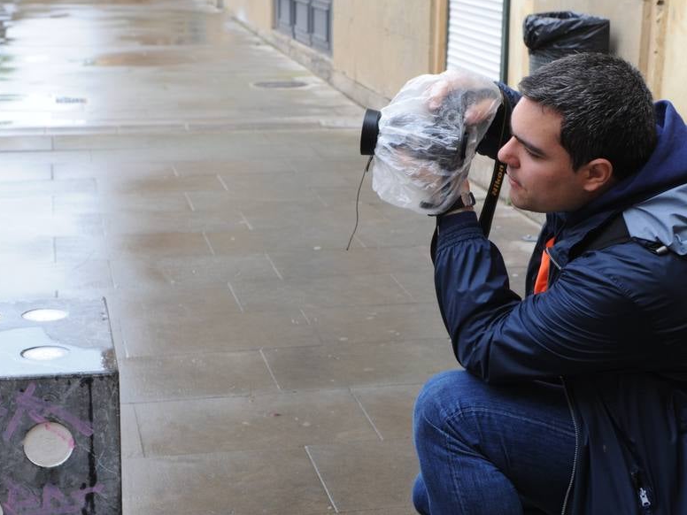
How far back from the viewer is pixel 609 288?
2360 millimetres

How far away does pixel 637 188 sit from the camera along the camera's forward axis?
2482 mm

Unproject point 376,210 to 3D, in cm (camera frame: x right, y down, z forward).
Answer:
(20, -28, 755)

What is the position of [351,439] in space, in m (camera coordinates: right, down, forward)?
(0.03, 0.61, 4.19)

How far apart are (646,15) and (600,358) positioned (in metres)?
3.99

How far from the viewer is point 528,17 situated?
21.6 ft

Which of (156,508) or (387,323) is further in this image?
(387,323)

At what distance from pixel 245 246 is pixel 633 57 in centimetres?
219

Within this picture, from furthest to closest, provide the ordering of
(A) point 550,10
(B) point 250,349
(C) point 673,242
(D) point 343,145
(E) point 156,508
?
1. (D) point 343,145
2. (A) point 550,10
3. (B) point 250,349
4. (E) point 156,508
5. (C) point 673,242

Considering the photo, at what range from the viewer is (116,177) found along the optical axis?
8262 millimetres

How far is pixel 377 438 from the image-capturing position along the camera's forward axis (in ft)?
13.8

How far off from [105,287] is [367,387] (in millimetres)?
1723

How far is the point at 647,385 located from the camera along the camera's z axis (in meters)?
2.49

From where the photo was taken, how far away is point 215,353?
500 centimetres

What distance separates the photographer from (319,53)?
1365 centimetres

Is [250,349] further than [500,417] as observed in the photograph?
Yes

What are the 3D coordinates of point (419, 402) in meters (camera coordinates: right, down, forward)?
(0.17, 0.32, 2.74)

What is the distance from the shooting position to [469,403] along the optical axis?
2604 mm

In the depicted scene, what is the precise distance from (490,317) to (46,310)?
44.4 inches

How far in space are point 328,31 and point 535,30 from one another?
23.4 ft

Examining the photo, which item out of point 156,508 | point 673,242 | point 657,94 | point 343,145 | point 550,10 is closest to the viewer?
point 673,242

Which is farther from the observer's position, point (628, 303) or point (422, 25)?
point (422, 25)

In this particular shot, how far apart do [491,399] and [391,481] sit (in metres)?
1.33
